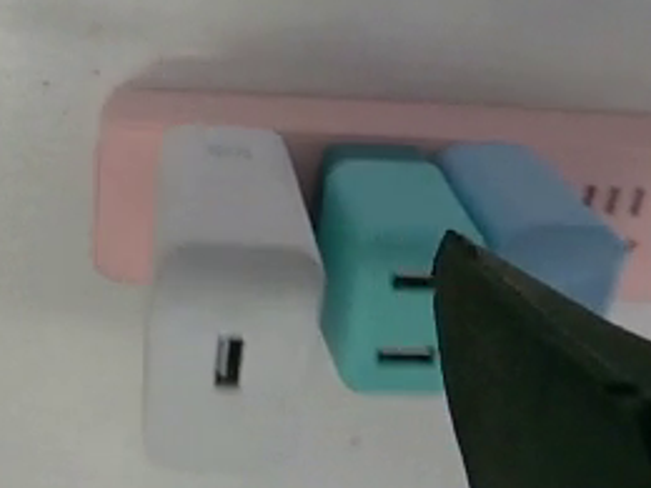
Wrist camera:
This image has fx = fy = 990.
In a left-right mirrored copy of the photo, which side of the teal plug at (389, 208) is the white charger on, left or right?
right
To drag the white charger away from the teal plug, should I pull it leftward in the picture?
yes
